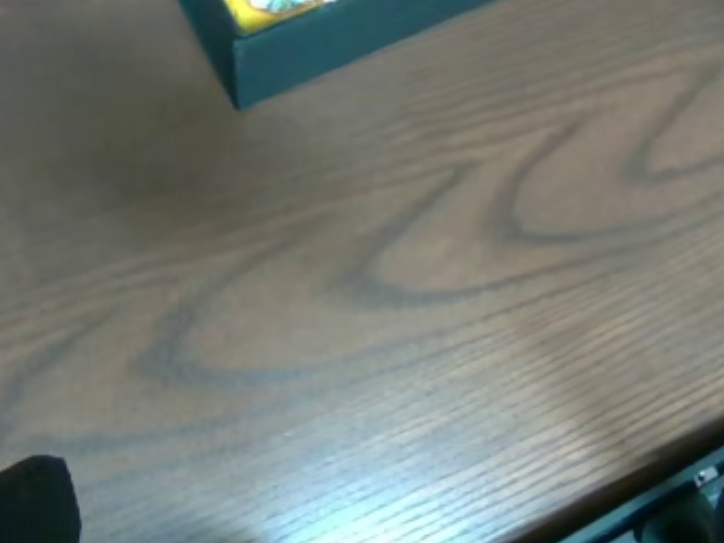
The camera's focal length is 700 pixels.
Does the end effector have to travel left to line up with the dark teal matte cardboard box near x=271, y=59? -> Yes.
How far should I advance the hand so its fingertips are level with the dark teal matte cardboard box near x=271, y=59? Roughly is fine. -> Only counting the approach direction, the dark teal matte cardboard box near x=271, y=59 is forward of the fingertip plane by 30 cm.
